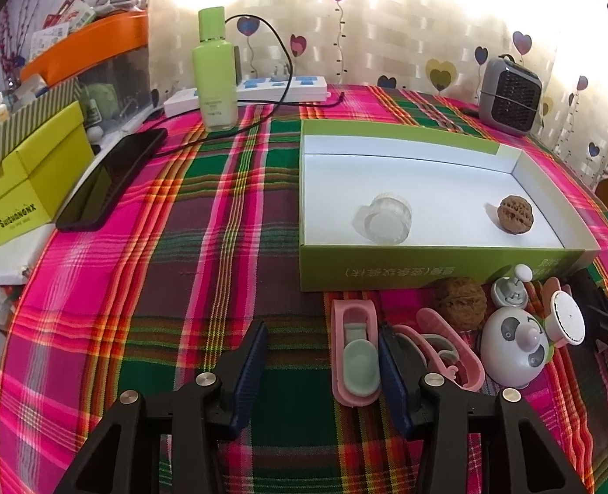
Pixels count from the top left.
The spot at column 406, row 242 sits 6 in from the camera.
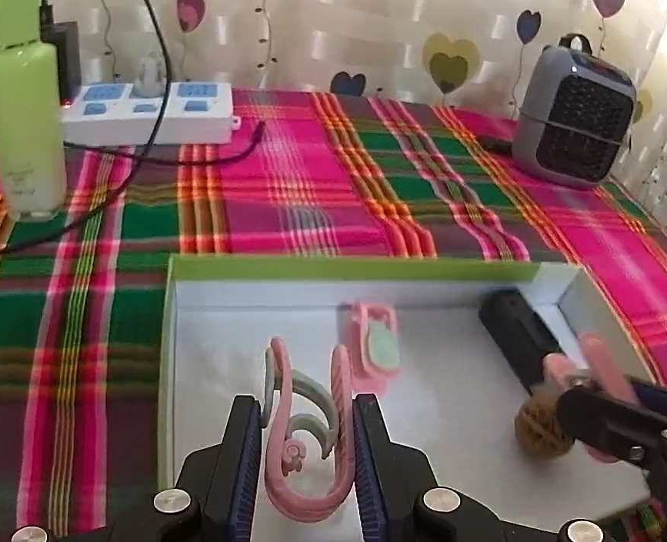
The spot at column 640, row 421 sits 5 in from the camera.
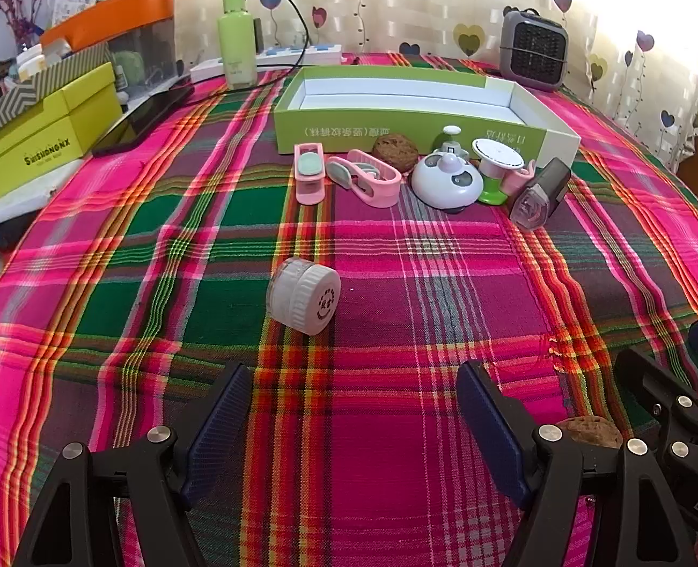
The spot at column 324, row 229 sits 7 in from the camera.
